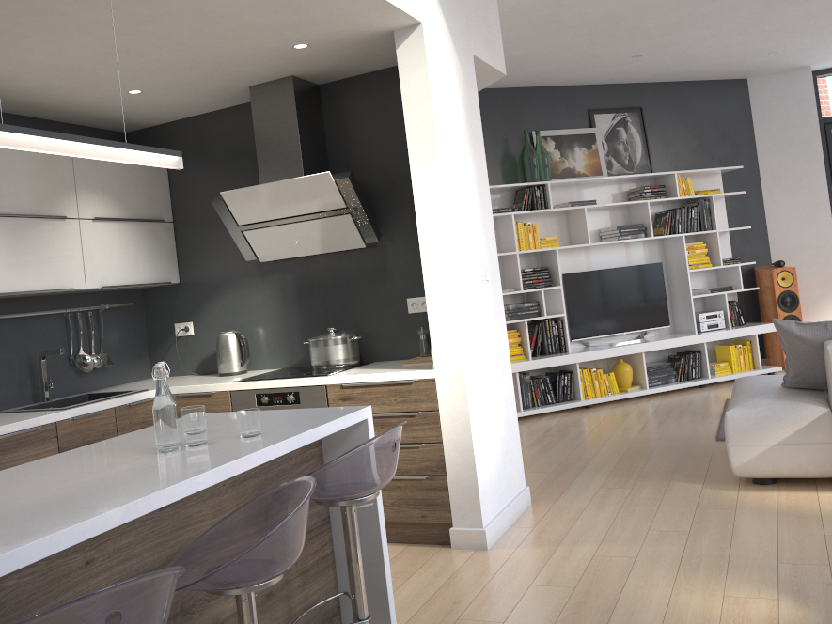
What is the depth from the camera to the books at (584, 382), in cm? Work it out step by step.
Opposite edges: (581, 368), (587, 399)
Physical span parallel to the image plane ≈ 28.8 cm
Span in pixels = √((587 − 581)² + (399 − 368)²) = 32 px
Focal length ≈ 830 px
Depth = focal length × physical span / span in pixels = 830 × 28.8 / 32 = 747.0 cm
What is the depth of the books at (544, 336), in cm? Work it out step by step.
Opposite edges: (544, 320), (544, 355)
Physical span parallel to the image plane ≈ 31.6 cm
Span in pixels = 355 − 320 = 35 px
Depth = focal length × physical span / span in pixels = 830 × 31.6 / 35 = 749.4 cm
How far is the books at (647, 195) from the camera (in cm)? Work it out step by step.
Opposite edges: (627, 196), (666, 193)
Physical span parallel to the image plane ≈ 37.1 cm
Span in pixels = √((666 − 627)² + (196 − 193)²) = 39 px
Depth = focal length × physical span / span in pixels = 830 × 37.1 / 39 = 789.6 cm
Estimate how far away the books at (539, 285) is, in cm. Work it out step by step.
Opposite edges: (523, 286), (552, 283)
Physical span parallel to the image plane ≈ 27.1 cm
Span in pixels = √((552 − 523)² + (286 − 283)²) = 29 px
Depth = focal length × physical span / span in pixels = 830 × 27.1 / 29 = 775.6 cm
